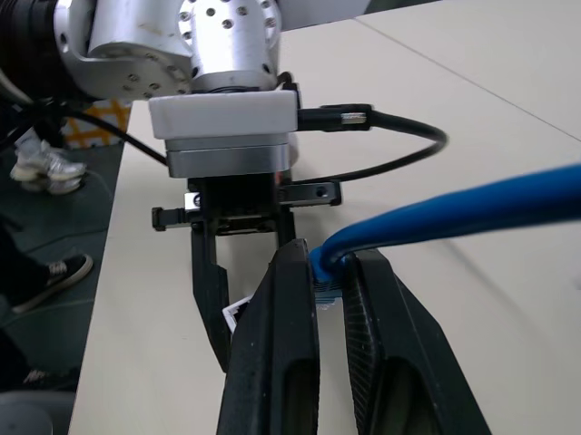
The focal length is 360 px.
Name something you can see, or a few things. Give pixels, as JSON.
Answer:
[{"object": "blue cable", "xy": [454, 213]}]

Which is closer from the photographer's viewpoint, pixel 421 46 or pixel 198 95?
pixel 198 95

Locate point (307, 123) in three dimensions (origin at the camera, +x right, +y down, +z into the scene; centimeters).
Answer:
(0.8, -3.9, 14.3)

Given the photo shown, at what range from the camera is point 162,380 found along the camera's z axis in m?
0.18

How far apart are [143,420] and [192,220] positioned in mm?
100

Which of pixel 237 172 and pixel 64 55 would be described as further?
pixel 64 55

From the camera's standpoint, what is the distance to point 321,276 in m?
0.09

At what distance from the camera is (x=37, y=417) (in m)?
0.29

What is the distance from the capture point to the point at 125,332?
0.21 m

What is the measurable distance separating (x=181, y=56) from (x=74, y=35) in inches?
2.16

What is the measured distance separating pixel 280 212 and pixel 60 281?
45.34 inches

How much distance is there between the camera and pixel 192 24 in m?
0.17

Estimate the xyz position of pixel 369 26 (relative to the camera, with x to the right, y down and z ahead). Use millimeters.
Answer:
(131, -308, 564)

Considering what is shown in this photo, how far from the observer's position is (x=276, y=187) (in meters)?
0.16

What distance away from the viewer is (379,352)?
2.38 inches

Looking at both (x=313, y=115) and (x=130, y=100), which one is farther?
(x=130, y=100)

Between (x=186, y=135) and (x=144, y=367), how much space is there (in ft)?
0.44

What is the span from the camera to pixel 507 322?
7.30 inches
